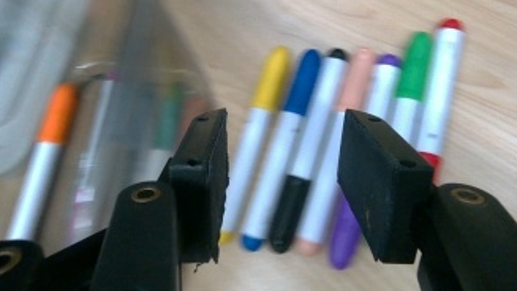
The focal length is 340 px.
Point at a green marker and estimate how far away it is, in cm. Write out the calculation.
Pixel: (405, 119)
Edge pixels: (398, 85), (423, 89)
Size in pixels = sqrt((423 - 398)^2 + (89 - 85)^2) = 25 px
Real size: about 1.5 cm
Depth = focal length * real size / size in pixels = 340 * 1.5 / 25 = 20.4 cm
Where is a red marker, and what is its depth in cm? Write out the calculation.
Pixel: (449, 34)
Edge pixels: (426, 95), (450, 99)
Size in pixels = sqrt((450 - 426)^2 + (99 - 95)^2) = 24 px
Real size: about 1.4 cm
Depth = focal length * real size / size in pixels = 340 * 1.4 / 24 = 19.8 cm
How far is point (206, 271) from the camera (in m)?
0.22
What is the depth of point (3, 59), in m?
0.29
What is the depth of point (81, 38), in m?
0.29
